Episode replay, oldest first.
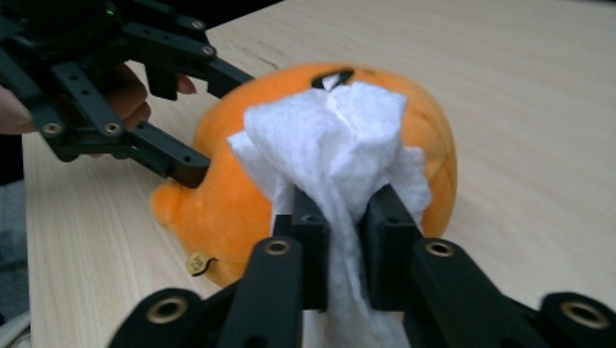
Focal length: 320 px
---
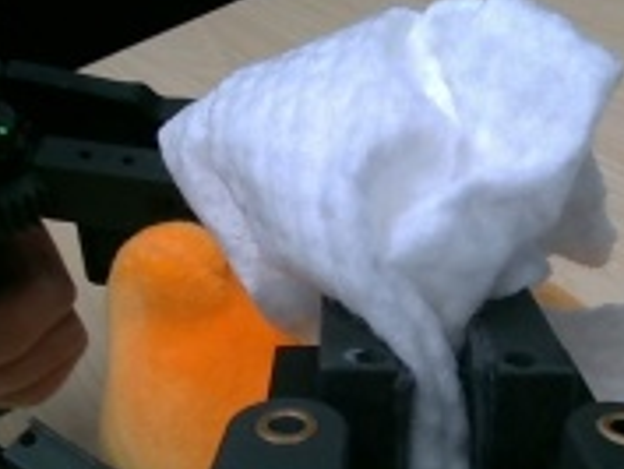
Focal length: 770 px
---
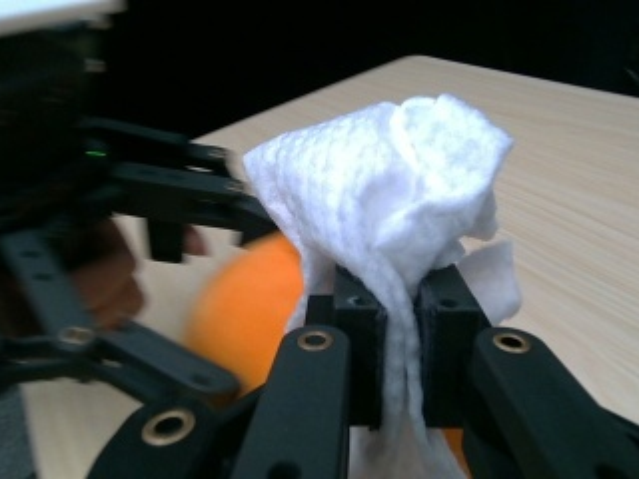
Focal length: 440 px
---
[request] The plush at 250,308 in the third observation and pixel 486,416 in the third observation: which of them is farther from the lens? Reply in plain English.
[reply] The plush at 250,308 in the third observation is further away.
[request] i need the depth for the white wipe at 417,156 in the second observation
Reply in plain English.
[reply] It's 3.4in away.
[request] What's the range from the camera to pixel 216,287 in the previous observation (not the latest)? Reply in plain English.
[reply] Depth: 4.3in.
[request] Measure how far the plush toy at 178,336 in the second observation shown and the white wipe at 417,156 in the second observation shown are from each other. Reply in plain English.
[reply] 1.7in or so.
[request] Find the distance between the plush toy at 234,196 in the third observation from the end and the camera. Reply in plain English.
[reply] The plush toy at 234,196 in the third observation from the end sits about 4.4in away.
